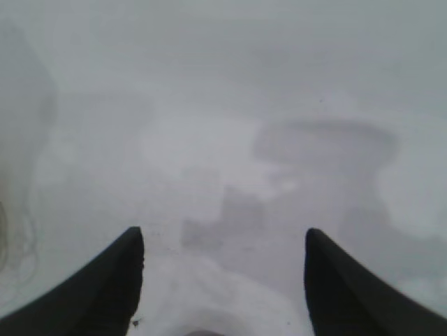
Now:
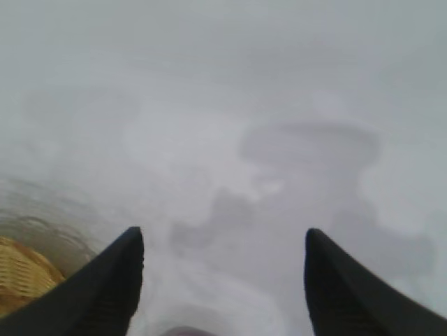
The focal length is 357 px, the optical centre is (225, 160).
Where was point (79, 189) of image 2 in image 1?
[92, 191]
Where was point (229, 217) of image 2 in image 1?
[241, 217]
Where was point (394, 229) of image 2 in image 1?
[412, 226]
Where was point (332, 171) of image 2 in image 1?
[345, 168]
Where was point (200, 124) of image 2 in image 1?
[209, 123]
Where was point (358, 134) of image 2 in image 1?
[372, 129]
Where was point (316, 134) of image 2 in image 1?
[328, 130]
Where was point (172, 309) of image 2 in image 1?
[185, 311]
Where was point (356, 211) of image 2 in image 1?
[372, 208]
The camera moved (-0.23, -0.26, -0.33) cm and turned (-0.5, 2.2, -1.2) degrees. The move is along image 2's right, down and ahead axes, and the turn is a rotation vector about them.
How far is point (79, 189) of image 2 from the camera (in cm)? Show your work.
Match in image 1: (92, 191)
Lens distortion: small
Corrected for the turn = (92, 191) rotated by (0.5, -2.2, 1.2) degrees = (76, 185)
Shift in y = 185 - 189 = -4 px, too small to triangulate
Estimated depth ≈ 29.4 cm
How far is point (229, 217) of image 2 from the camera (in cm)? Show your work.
Match in image 1: (241, 217)
Lens distortion: small
Corrected for the turn = (241, 217) rotated by (0.5, -2.2, 1.2) degrees = (226, 214)
Shift in x = 226 - 229 = -3 px, too small to triangulate
Estimated depth ≈ 26.0 cm
